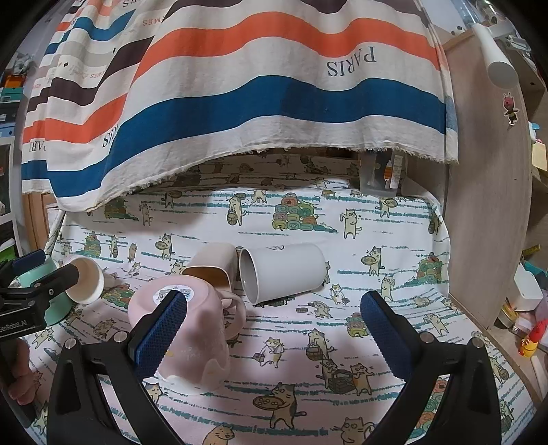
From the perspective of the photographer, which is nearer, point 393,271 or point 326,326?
point 326,326

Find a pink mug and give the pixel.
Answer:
[185,329]

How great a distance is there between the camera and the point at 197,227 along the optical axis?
0.36 metres

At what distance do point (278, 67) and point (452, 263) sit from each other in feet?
1.46

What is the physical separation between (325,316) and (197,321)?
0.20 metres

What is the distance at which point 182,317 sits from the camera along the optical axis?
0.10 m

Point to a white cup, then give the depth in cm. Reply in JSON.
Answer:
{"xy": [284, 270], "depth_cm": 27.5}

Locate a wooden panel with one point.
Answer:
[486,205]

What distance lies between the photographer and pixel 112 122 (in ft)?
1.00

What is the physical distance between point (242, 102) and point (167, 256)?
1.022 ft

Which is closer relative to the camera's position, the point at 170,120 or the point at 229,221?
the point at 170,120

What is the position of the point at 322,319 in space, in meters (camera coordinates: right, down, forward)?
(0.065, 0.121, 0.264)

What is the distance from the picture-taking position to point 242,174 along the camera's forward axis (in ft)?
1.48

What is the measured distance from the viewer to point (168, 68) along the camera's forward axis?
21.3 centimetres

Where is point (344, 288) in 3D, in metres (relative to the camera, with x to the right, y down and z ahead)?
(0.123, 0.101, 0.344)

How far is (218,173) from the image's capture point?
474mm

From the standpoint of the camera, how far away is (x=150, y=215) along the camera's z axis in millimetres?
370

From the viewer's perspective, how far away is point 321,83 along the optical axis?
0.984ft

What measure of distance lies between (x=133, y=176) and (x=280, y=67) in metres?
0.27

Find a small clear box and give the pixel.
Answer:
(380, 178)

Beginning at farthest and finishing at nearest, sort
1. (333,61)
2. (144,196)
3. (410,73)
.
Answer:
(144,196)
(333,61)
(410,73)
